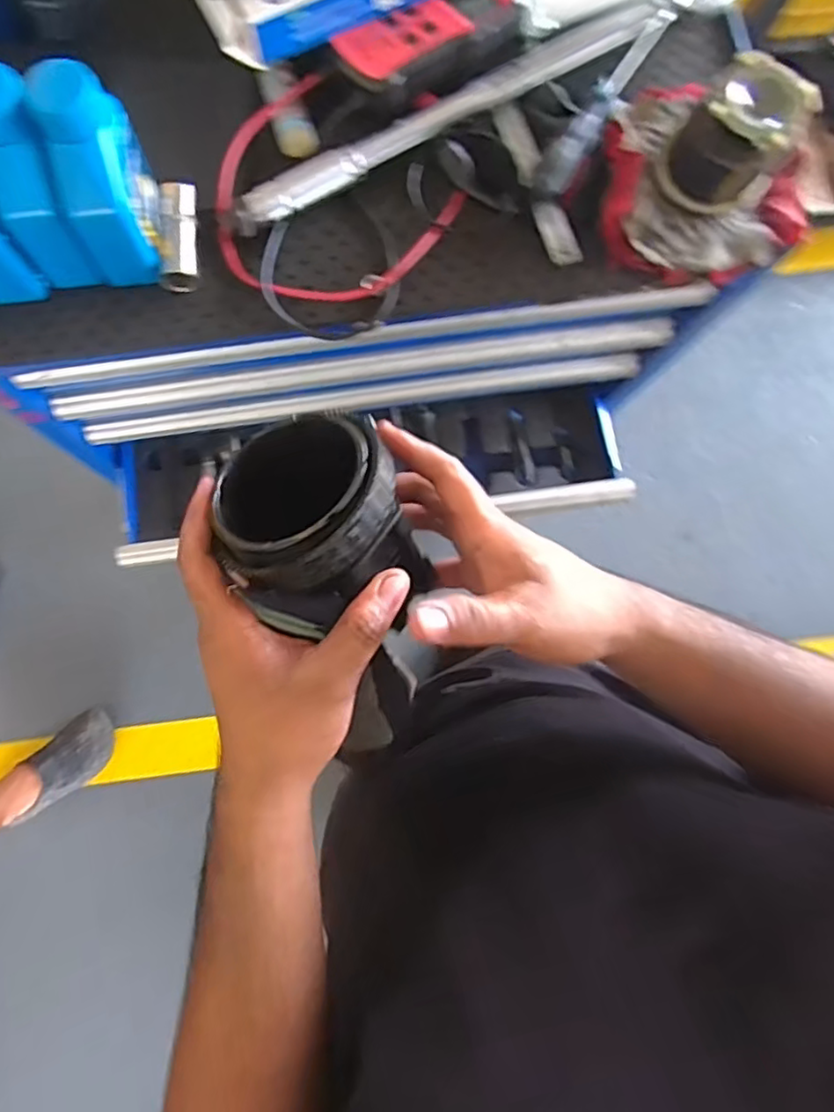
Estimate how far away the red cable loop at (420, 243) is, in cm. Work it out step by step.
Edge pixels: (233, 136), (405, 278)
Actual size ≈ 17.3 cm
Apparent size = √((405 − 233)² + (278 − 136)²) = 223 px
Focal length ≈ 650 px
Distance = focal length × actual size / apparent size = 650 × 17.3 / 223 = 50.4 cm
